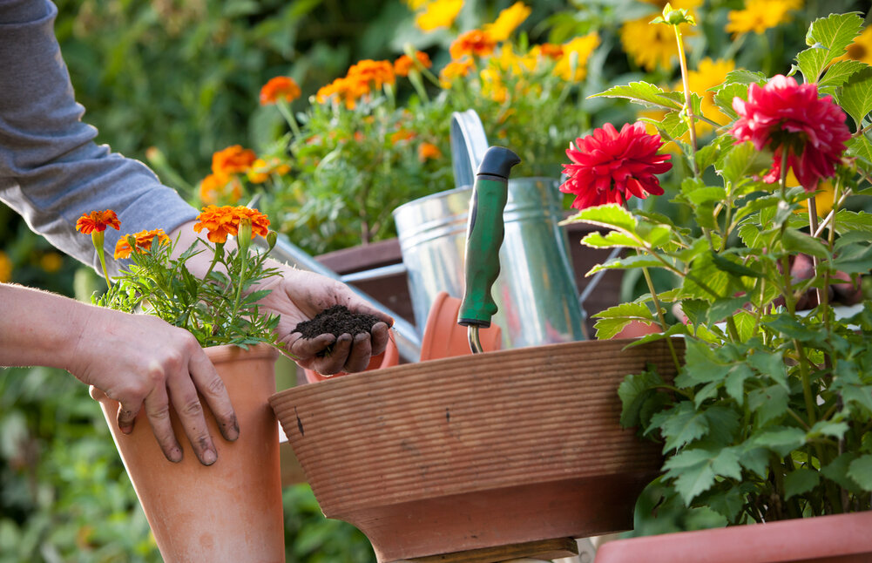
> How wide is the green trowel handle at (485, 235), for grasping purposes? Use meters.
0.027
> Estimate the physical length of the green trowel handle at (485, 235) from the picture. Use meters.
0.145
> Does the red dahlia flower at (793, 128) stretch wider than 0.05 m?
yes
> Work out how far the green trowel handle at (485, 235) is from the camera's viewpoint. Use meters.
1.062
